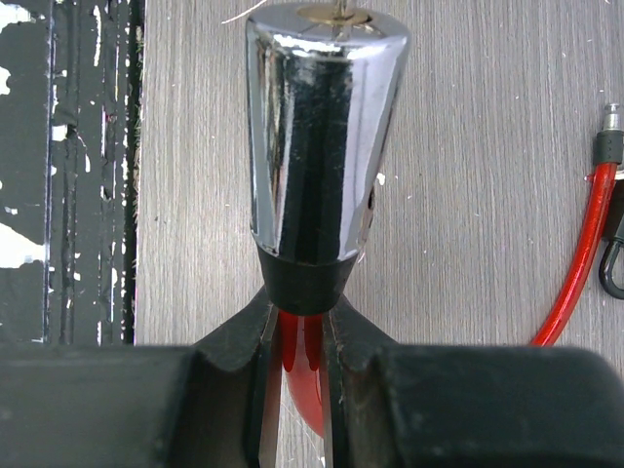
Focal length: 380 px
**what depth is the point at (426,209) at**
Measured from the camera, the point at (426,209) is 30.4 cm away.

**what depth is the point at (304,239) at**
Measured from the camera, the point at (304,239) is 7.1 cm away.

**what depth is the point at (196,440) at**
Measured from the camera, the point at (196,440) is 4.1 cm away.

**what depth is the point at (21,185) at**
Measured from the camera, the point at (21,185) is 29.6 cm away.

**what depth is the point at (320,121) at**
Measured from the camera, the point at (320,121) is 5.5 cm away.

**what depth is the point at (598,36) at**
Measured from the camera, the point at (598,36) is 31.4 cm away.

